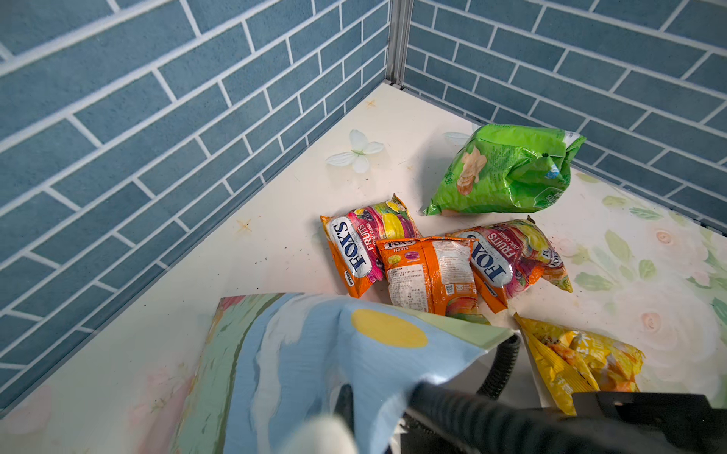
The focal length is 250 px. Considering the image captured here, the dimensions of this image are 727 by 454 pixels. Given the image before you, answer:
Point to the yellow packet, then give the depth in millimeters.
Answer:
[570,361], 293 millimeters

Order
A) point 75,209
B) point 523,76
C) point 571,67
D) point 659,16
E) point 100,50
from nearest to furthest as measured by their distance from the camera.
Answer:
point 100,50 → point 75,209 → point 659,16 → point 571,67 → point 523,76

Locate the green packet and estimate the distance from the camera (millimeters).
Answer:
[507,173], 334 millimeters

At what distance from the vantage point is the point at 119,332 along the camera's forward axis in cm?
36.4

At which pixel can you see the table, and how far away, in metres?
(275, 220), 0.444 metres

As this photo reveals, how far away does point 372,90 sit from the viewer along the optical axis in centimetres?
63.3

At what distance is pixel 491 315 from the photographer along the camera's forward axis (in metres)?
0.361

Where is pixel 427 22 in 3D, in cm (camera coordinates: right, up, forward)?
(15.6, 44.7, 54.0)

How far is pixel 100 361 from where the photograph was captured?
34.8 centimetres

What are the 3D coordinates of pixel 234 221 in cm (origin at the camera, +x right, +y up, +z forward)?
(-20.8, 4.4, 44.5)

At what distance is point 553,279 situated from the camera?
0.336 meters

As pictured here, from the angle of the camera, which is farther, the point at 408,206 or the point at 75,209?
the point at 408,206

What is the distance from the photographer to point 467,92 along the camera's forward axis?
58.2cm

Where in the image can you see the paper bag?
(307,354)

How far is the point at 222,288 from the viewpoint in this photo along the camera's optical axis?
1.278 ft

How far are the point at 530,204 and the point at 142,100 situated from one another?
0.478m

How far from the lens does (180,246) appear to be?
42.7 centimetres

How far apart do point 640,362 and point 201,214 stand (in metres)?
0.642

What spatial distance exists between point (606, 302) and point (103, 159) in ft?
2.194

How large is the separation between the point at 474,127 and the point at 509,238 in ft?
0.982

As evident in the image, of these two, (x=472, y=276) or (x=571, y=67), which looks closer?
(x=472, y=276)
